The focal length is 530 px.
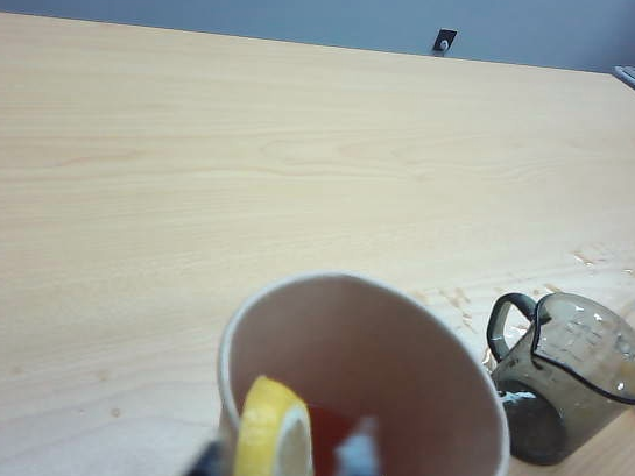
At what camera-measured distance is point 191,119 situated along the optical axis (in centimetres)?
37.8

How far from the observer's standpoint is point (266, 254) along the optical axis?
11.63 inches

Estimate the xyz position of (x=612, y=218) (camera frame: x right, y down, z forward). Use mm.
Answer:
(259, -17, 461)

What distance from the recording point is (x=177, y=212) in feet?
0.982

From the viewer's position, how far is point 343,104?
1.546 feet

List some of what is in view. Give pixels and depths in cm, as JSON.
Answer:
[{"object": "lemon slice", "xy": [273, 453], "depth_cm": 9.8}]

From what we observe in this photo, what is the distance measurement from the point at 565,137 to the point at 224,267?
1.493 feet

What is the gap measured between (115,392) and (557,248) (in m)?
0.323

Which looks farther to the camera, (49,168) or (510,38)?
(510,38)

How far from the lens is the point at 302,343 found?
166 millimetres

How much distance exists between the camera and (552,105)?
0.648m

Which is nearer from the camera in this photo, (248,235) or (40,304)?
(40,304)

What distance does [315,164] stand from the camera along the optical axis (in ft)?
1.253

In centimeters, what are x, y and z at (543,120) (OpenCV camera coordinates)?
(25.6, -13.3, 59.8)

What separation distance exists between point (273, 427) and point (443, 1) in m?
2.108

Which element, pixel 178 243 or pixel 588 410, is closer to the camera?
pixel 588 410

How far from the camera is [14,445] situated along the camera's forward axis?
0.185 m

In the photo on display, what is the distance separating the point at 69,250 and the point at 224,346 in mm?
163
